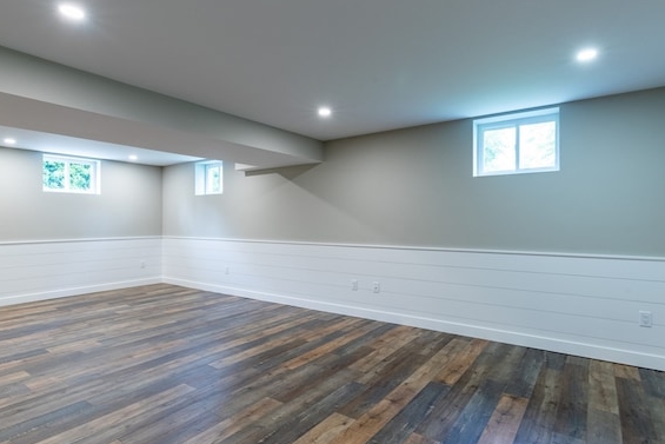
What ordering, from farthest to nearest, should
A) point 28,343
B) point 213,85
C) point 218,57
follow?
point 28,343 → point 213,85 → point 218,57

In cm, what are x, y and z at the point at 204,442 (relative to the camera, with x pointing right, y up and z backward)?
(-71, -122, -210)

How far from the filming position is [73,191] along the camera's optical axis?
6265 millimetres

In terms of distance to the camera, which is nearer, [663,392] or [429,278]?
[663,392]

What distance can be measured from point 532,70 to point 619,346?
2491 millimetres

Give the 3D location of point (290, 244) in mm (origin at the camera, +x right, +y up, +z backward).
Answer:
(-609, -325, -5455)

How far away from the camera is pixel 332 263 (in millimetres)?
5019

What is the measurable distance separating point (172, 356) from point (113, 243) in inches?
164

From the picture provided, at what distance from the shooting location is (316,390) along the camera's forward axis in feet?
8.93

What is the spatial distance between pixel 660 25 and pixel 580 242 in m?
1.89

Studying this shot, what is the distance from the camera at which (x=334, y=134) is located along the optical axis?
4.74 metres

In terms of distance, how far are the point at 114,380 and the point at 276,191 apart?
10.8 ft

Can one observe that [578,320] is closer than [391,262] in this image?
Yes

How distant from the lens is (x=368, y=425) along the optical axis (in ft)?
7.37

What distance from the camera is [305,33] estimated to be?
2213 millimetres

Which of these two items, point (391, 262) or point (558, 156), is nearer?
point (558, 156)

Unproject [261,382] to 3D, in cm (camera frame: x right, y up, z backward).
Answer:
(-53, -122, -286)

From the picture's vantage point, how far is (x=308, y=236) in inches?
208

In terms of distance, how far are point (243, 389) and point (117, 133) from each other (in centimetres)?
258

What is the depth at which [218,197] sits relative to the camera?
6.43 meters

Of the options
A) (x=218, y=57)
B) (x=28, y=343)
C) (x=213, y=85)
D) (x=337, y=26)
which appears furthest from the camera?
(x=28, y=343)

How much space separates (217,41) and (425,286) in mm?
3212

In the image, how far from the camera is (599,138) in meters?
3.26
